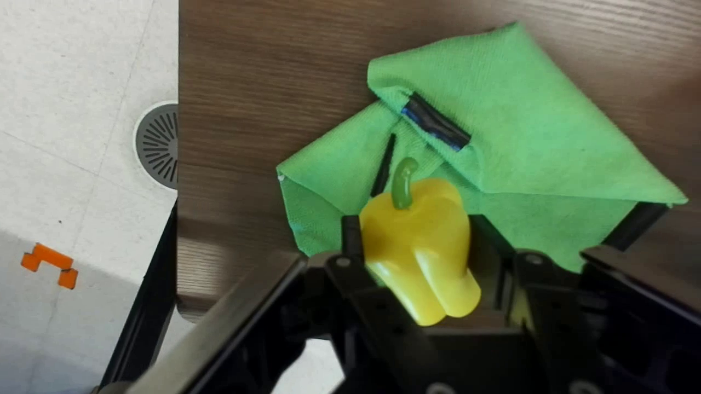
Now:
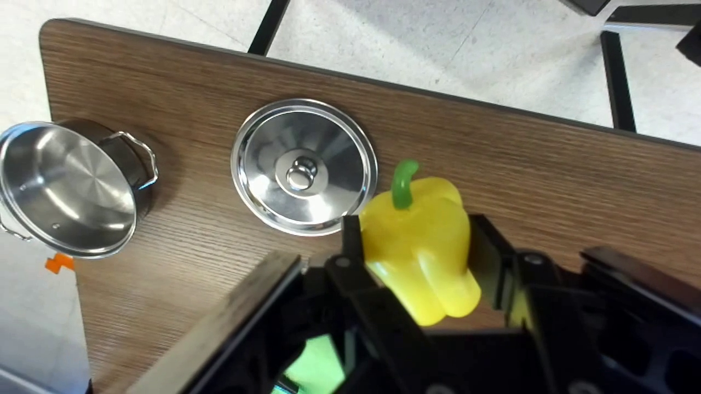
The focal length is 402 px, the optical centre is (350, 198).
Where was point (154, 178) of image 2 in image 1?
out of view
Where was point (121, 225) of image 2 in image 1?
out of view
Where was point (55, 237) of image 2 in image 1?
out of view
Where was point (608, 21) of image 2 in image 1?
out of view
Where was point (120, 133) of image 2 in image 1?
out of view
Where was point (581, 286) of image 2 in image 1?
on the gripper
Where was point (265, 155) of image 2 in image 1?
out of view
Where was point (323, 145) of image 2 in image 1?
out of view
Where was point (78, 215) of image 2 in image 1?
out of view
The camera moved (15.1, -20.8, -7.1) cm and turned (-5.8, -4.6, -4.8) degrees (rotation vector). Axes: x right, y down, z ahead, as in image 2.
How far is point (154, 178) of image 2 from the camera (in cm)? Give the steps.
Match in image 1: out of view, so can't triangulate
Depth by eye: about 28.2 cm
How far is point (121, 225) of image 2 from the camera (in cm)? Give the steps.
Match in image 1: out of view, so can't triangulate
Depth by eye: about 29.4 cm
